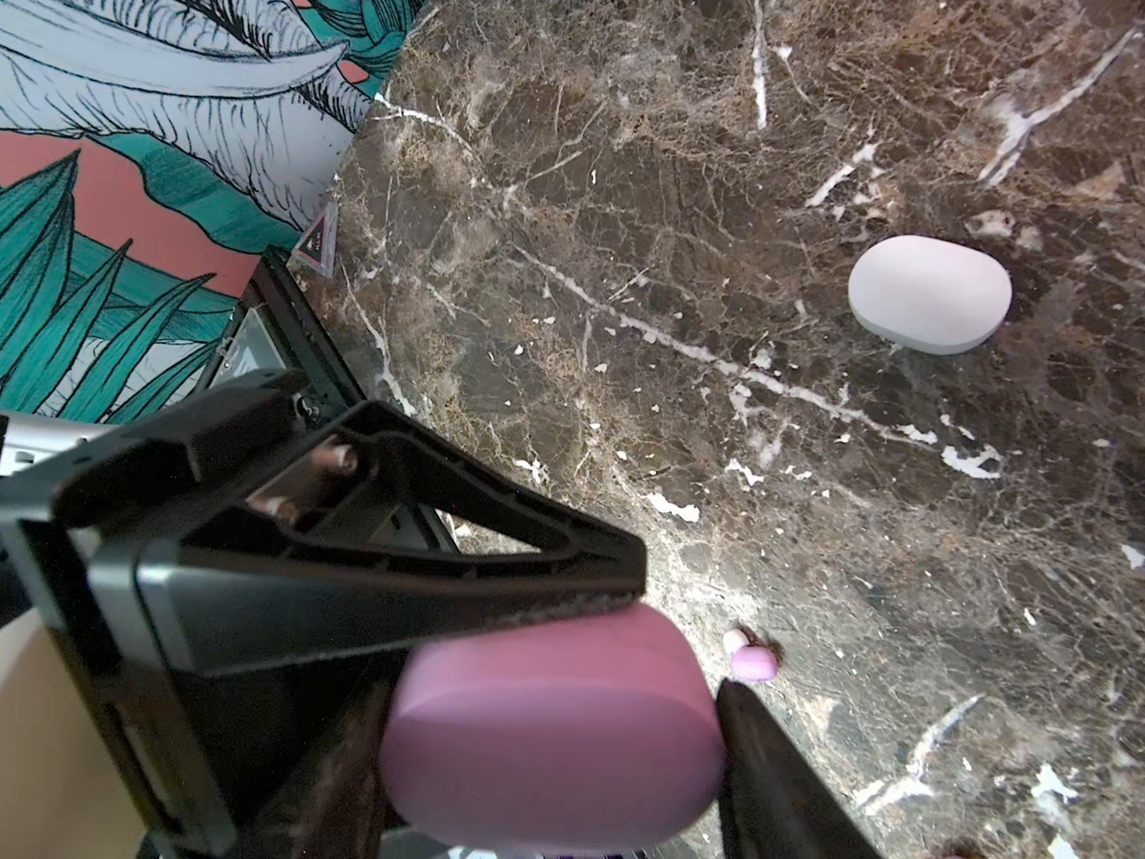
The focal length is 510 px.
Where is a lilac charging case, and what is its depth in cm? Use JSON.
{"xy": [554, 742], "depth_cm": 8.0}
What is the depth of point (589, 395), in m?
0.334
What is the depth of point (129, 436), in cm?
9.5
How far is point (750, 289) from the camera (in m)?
0.286
